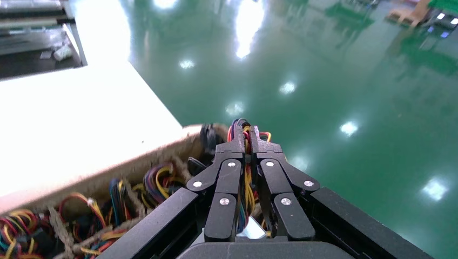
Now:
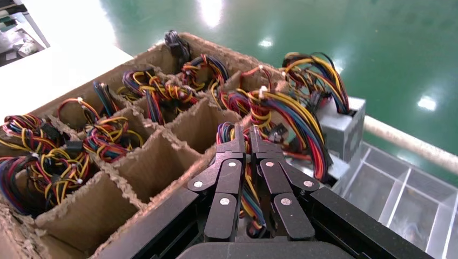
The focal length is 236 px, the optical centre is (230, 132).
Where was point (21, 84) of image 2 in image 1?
[43, 102]
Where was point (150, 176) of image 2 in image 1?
out of view
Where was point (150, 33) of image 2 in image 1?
[182, 60]
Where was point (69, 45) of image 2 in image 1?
[102, 70]
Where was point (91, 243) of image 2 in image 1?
out of view
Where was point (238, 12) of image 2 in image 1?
[270, 62]
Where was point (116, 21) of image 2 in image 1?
[154, 39]
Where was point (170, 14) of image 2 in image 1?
[206, 47]
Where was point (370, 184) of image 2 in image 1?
out of view
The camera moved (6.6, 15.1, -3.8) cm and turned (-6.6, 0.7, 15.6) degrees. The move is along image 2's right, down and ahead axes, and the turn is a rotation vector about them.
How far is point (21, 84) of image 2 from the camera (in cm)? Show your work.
Same point in image 1: (43, 102)
Lens distortion: small
With the camera's turn undone = (43, 102) rotated by (6.6, -0.7, -15.6) degrees = (32, 127)
Shift in y = 127 - 84 = 43 px
Pixels from centre = 127 - 132 = -5 px
Depth = (focal length * move down - pixels from centre * move ahead) / shift = (236 * 15.1 - (-5) * (-3.8)) / 43 = (3563.6 - 19) / 43 = 3544.6 / 43 = 82.4 cm
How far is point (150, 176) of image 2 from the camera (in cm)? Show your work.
Same point in image 1: out of view, so can't triangulate
Depth by eye: about 36.0 cm
